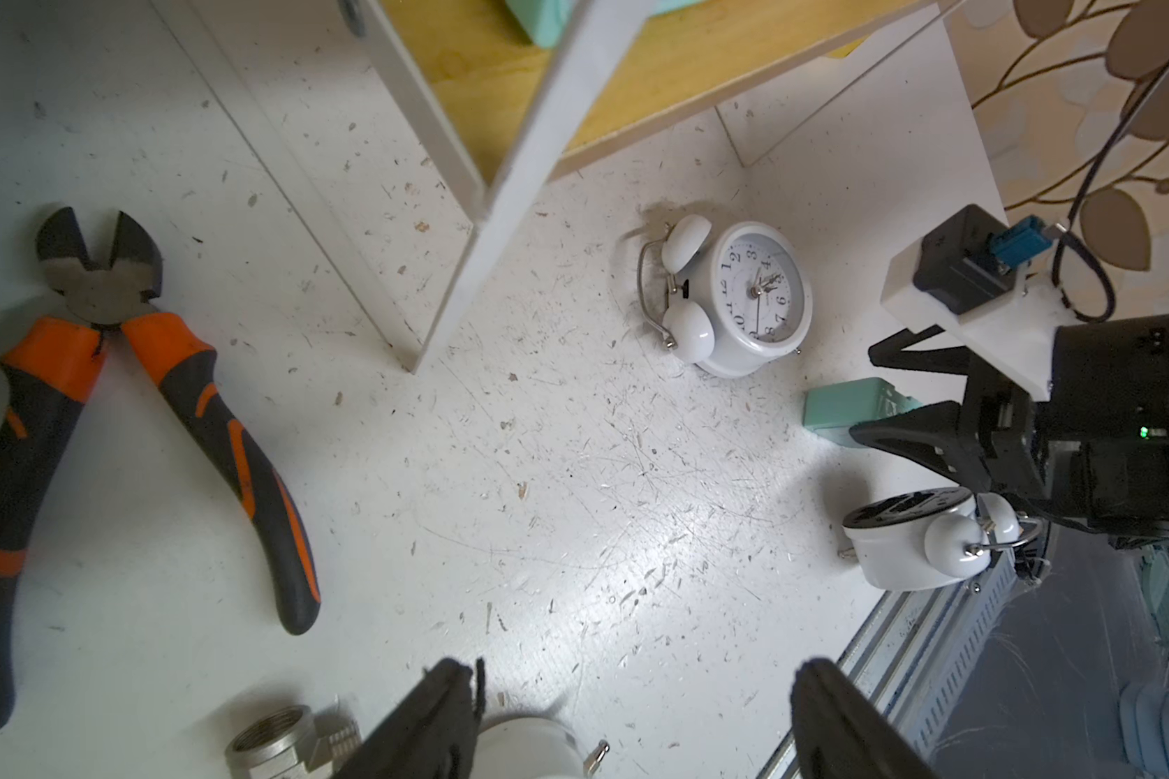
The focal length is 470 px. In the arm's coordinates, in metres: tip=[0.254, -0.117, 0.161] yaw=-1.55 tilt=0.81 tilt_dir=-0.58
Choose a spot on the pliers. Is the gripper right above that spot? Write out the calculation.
Pliers: at (82, 283)
Where the gripper would land: (476, 580)
Error right in the picture ≈ -0.137 m
Error up in the picture ≈ 0.103 m
Picture right, in the arm's axes = (cos(yaw), sin(yaw)) = (cos(-1.55), sin(-1.55)) = (0.021, -1.000)
Picture up, in the arm's axes = (-sin(yaw), cos(yaw)) = (1.000, 0.021)
Move = error right × picture right + error up × picture up = -0.137 × (0.021, -1.000) + 0.103 × (1.000, 0.021) = (0.100, 0.139) m
New position = tip + move = (0.254, -0.117) + (0.100, 0.139) = (0.354, 0.022) m
Length of the move = √(0.100² + 0.139²) = 0.171 m
Lined up (within 0.02 m)? 0.171 ≥ 0.02, so no
